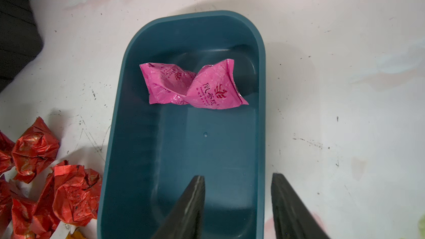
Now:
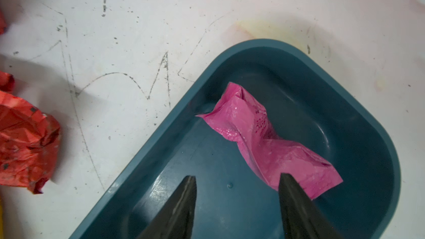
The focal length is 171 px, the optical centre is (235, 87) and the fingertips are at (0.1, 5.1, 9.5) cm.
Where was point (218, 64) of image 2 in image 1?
[124, 61]
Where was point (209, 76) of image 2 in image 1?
[123, 72]
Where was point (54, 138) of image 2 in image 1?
[97, 180]
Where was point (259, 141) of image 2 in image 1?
[179, 83]
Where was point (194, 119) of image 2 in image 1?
[156, 109]
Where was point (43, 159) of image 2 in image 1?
[94, 193]
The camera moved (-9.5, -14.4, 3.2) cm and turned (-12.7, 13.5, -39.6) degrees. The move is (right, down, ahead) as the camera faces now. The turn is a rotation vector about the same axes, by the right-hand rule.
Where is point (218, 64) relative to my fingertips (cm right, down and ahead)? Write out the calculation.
In image 1: (124, 61)
Lens distortion: small
Without the rotation = (124, 61) rotated by (12.7, -13.5, 39.6) degrees = (114, -92)
Parallax in y = -92 - 64 = -156 px
Pixels from centre = -92 - 87 = -179 px
Depth = (focal length * move down - pixels from centre * move ahead) / parallax = (171 * (-14.4) - (-179) * 3.2) / (-156) = (-2462.4 - (-572.8)) / (-156) = -1889.6 / (-156) = 12.1 cm
Right of the camera = (x - centre x) * depth / focal length = (218 - 235) * 12.1 / 171 = -1.2 cm
Down from the camera = (y - centre y) * depth / focal length = (64 - 87) * 12.1 / 171 = -1.6 cm
Offset = (right, down, depth) - fingertips = (-1.2, -1.6, 12.1) - (0.1, 5.1, 9.5) = (-1.3, -6.7, 2.6) cm
Between the fingers? no
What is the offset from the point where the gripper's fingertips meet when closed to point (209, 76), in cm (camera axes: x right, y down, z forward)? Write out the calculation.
In image 1: (123, 72)
Lens distortion: small
Without the rotation = (123, 72) rotated by (12.7, -13.5, 39.6) degrees = (105, -81)
Parallax in y = -81 - 76 = -157 px
Pixels from centre = -81 - 87 = -168 px
Depth = (focal length * move down - pixels from centre * move ahead) / parallax = (171 * (-14.4) - (-168) * 3.2) / (-157) = (-2462.4 - (-537.6)) / (-157) = -1924.8 / (-157) = 12.3 cm
Right of the camera = (x - centre x) * depth / focal length = (209 - 235) * 12.3 / 171 = -1.9 cm
Down from the camera = (y - centre y) * depth / focal length = (76 - 87) * 12.3 / 171 = -0.8 cm
Offset = (right, down, depth) - fingertips = (-1.9, -0.8, 12.3) - (0.1, 5.1, 9.5) = (-2.0, -5.9, 2.8) cm
Between the fingers? no
